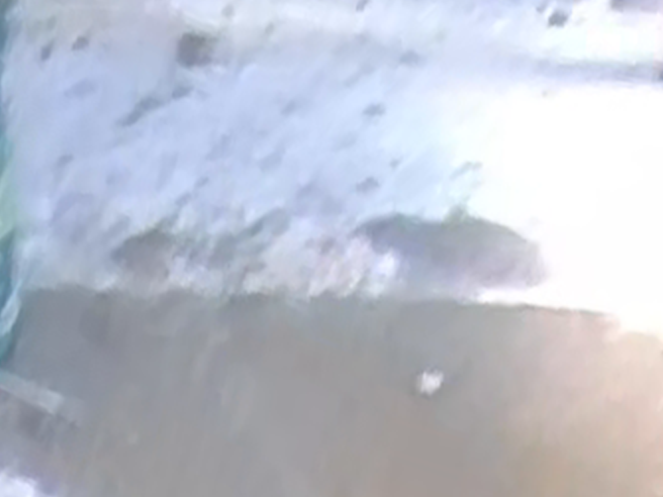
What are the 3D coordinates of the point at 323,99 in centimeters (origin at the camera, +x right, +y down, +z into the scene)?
(-0.9, -16.0, 164.6)

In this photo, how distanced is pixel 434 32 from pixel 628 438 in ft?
2.94

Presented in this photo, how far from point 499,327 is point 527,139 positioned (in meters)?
0.34

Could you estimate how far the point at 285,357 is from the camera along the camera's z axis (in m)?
1.24

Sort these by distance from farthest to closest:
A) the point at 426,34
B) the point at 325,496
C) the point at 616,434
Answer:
the point at 426,34, the point at 616,434, the point at 325,496

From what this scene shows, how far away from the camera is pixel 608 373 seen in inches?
49.45

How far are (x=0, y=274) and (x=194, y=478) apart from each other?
223 millimetres

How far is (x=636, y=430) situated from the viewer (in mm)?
1189

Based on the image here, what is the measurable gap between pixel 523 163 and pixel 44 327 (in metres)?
0.54

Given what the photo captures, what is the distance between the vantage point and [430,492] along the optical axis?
1098mm

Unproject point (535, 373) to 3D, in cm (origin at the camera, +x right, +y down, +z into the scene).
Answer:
(16.7, 10.2, 126.6)

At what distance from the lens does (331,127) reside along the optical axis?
159.7 centimetres

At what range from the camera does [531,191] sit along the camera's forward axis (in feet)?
4.97

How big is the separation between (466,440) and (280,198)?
1.321 ft

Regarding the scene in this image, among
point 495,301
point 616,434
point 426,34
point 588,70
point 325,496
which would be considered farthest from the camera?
point 426,34

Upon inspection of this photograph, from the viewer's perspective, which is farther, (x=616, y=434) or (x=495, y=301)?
(x=495, y=301)

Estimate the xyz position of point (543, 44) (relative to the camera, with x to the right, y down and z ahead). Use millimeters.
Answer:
(270, -260, 1943)

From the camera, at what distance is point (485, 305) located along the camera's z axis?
1.34m

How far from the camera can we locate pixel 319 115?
5.344ft

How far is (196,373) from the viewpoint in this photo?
3.897 feet

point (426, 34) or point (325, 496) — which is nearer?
point (325, 496)

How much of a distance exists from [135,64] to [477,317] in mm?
554

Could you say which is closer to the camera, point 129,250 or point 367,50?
point 129,250
